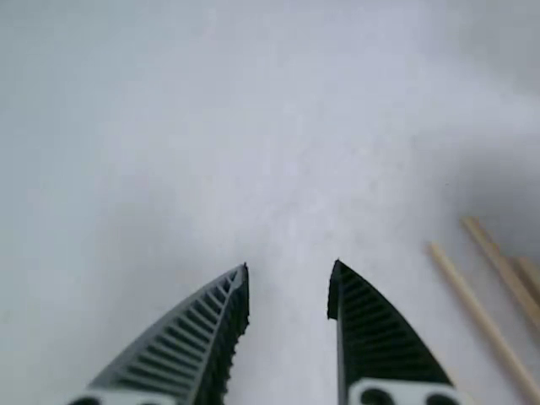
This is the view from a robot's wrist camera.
> how far is the surface at 363,176 from the matte white table at pixel 254,126 in real life
a) 7.9 centimeters b) 5.2 centimeters
a
> What distance is the surface at 477,323 from the camera at?
a) 76.5 centimeters b) 36.3 centimeters c) 17.2 centimeters
c
> How much distance separates the camera from the matte white table at pixel 254,126?
a) 24.9 centimeters b) 16.4 centimeters c) 57.3 centimeters d) 37.7 centimeters
a
> Give the depth of the surface at 363,176 relative to the camera.
a) 10.0 centimeters b) 21.7 centimeters c) 47.1 centimeters d) 4.6 centimeters
b
